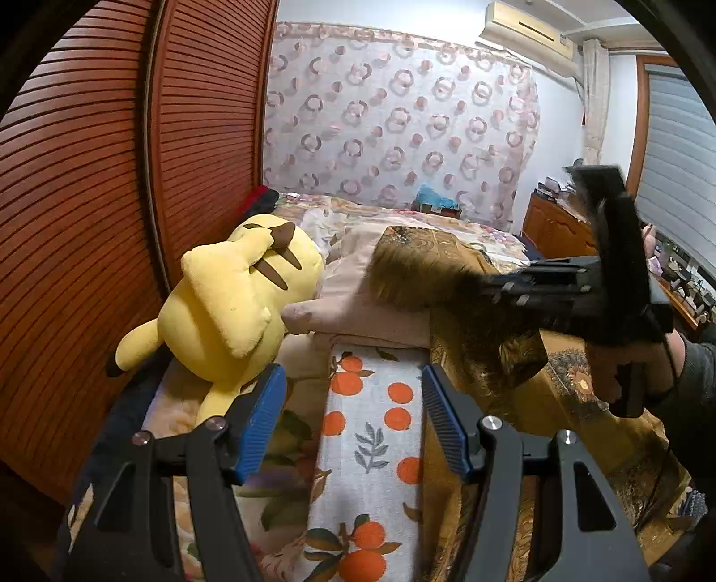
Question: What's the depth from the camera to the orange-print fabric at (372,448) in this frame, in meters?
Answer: 0.163 m.

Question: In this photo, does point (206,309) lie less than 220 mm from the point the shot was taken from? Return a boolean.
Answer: false

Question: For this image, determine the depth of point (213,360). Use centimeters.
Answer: Its depth is about 38.2 cm.

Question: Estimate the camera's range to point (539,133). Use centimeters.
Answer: Roughly 162.6 cm.

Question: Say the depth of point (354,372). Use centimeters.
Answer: I'd estimate 21.8 cm.

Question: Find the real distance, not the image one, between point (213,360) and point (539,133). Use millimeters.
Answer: Approximately 2629 mm.

